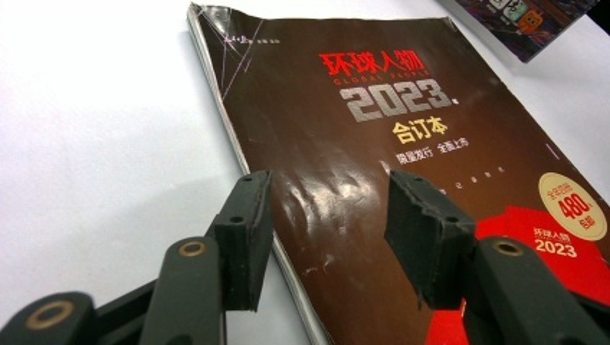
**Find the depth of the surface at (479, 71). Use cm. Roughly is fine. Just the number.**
23

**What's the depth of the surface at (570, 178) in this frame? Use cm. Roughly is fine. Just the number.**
20

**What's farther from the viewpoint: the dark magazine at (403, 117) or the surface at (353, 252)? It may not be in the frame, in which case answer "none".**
dark magazine at (403, 117)

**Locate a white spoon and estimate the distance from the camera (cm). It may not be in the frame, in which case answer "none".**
none

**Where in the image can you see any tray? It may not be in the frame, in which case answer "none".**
none

